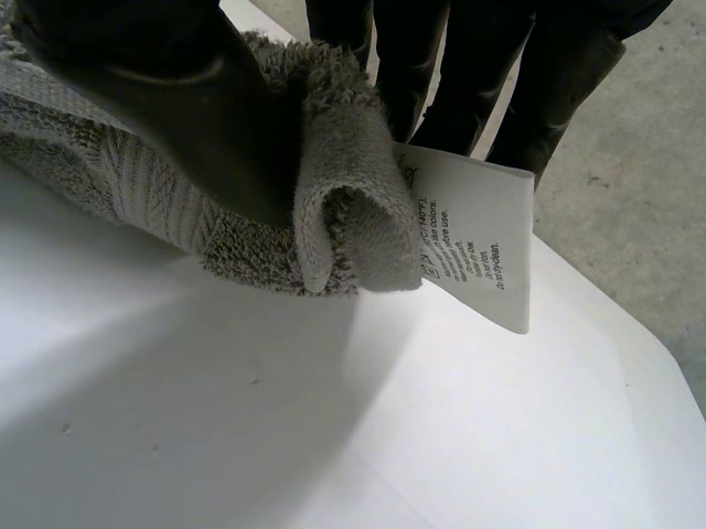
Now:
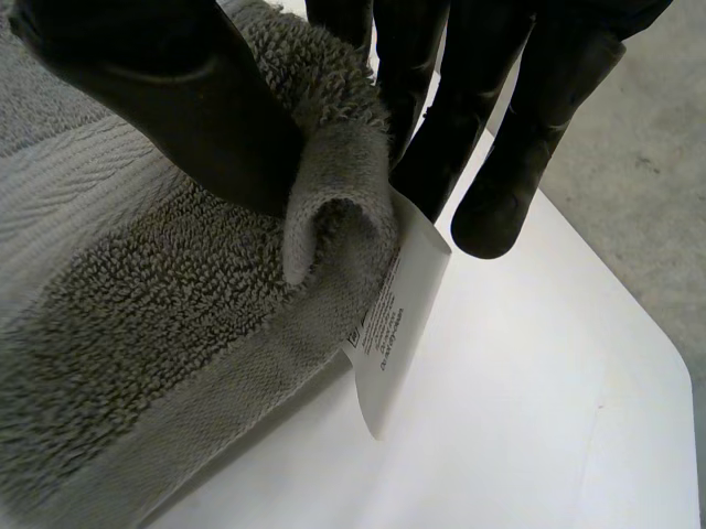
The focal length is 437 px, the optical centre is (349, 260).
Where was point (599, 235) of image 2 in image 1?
[570, 248]
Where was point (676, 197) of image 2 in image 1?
[627, 205]
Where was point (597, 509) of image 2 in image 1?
[660, 468]
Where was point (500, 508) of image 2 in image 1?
[594, 469]
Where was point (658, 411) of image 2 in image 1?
[665, 388]
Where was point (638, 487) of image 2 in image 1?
[679, 450]
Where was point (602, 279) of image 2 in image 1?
[583, 284]
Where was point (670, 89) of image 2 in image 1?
[602, 119]
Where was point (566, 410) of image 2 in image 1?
[604, 388]
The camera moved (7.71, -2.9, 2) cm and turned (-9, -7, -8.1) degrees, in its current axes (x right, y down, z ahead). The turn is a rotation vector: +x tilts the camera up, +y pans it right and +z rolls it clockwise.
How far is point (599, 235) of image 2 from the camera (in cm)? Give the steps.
Match in image 1: (570, 248)
Lens distortion: small
With the camera's turn undone = (570, 248) rotated by (9, 7, 8.1) degrees = (649, 213)
Disparity in x = 649 - 599 = 50 px
Pixels from centre = 649 - 349 = 300 px
Depth = (focal length * move right - pixels from centre * move ahead) / disparity = (437 * 7.71 - 300 * 2) / 50 = (3369.27 - 600) / 50 = 2769.27 / 50 = 55.4 cm
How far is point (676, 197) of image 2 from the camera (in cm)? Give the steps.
Match in image 1: (627, 205)
Lens distortion: small
With the camera's turn undone = (627, 205) rotated by (9, 7, 8.1) degrees = (729, 174)
Disparity in x = 729 - 676 = 53 px
Pixels from centre = 729 - 349 = 380 px
Depth = (focal length * move right - pixels from centre * move ahead) / disparity = (437 * 7.71 - 380 * 2) / 53 = (3369.27 - 760) / 53 = 2609.27 / 53 = 49.2 cm
